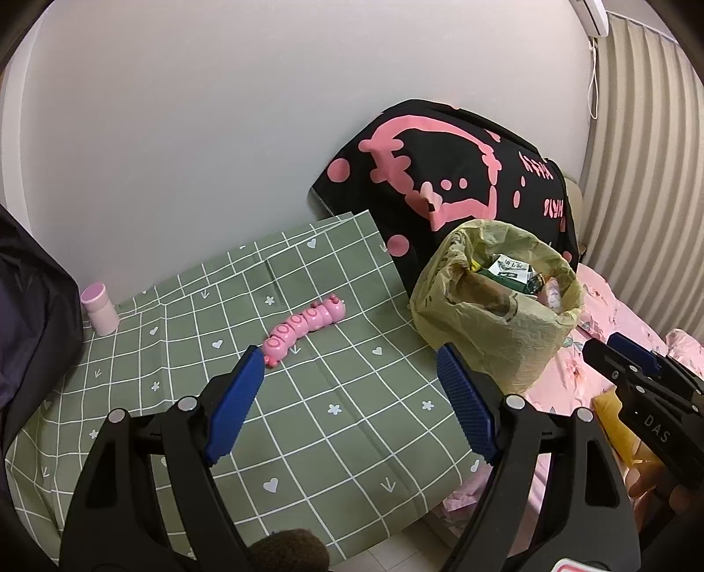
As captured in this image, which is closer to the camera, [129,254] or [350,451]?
[350,451]

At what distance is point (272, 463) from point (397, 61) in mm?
625

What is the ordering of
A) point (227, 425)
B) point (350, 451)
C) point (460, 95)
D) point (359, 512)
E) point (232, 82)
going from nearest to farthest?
point (227, 425) < point (359, 512) < point (350, 451) < point (232, 82) < point (460, 95)

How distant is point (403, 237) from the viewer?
0.445 meters

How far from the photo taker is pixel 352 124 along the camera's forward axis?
1.340 ft

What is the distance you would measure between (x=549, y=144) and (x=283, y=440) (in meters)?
1.336

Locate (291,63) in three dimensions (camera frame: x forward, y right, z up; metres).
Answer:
(0.299, -0.088, 0.328)

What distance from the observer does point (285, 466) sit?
0.205 metres

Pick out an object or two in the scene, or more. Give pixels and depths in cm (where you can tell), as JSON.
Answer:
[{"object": "small pink bottle", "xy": [99, 308]}, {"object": "dark bag", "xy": [31, 317]}, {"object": "yellow bag", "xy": [497, 317], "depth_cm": 25.7}, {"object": "green checked cloth", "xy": [308, 396], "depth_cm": 27.6}, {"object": "pink caterpillar toy", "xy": [304, 324], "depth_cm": 34.7}]

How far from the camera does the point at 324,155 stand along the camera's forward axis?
0.416 m

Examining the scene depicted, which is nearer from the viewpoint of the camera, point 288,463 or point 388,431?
point 288,463

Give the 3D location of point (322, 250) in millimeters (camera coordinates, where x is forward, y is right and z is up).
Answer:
(404, -42, 49)

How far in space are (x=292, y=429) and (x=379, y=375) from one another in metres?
0.125

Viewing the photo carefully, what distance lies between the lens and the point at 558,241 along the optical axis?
2.756 ft

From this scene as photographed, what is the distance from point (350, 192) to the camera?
1.455 feet

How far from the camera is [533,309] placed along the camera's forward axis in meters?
0.244

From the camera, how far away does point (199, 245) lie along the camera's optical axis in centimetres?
38.1

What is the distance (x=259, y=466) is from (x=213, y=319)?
0.226 m
